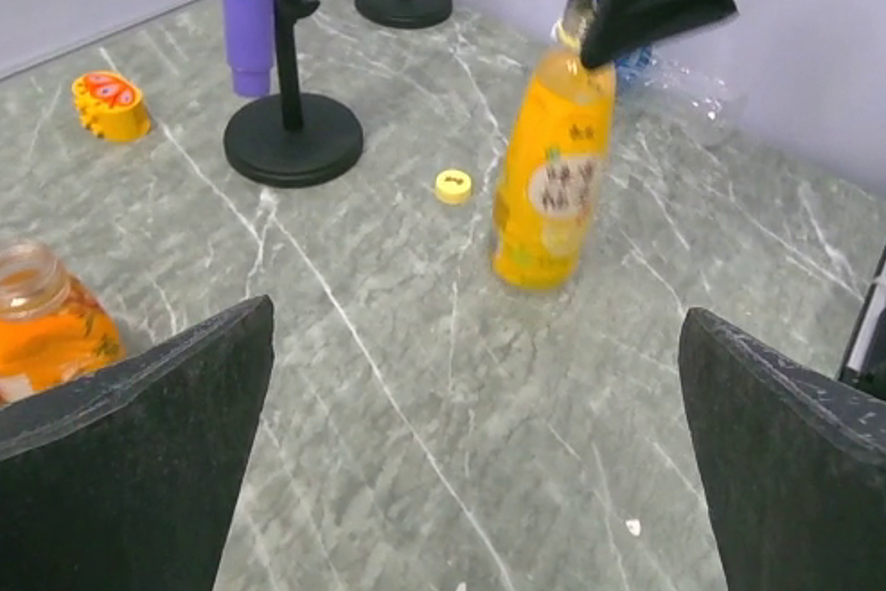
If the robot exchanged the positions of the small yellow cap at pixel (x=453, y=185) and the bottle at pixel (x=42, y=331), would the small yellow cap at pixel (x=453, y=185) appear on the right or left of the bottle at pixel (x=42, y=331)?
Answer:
left
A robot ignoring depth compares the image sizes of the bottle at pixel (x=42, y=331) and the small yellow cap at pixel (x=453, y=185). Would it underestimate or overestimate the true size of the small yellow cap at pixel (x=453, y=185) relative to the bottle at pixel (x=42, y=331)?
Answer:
underestimate
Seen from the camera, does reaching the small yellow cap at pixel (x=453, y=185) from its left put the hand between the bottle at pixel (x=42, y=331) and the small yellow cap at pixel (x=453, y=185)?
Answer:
yes
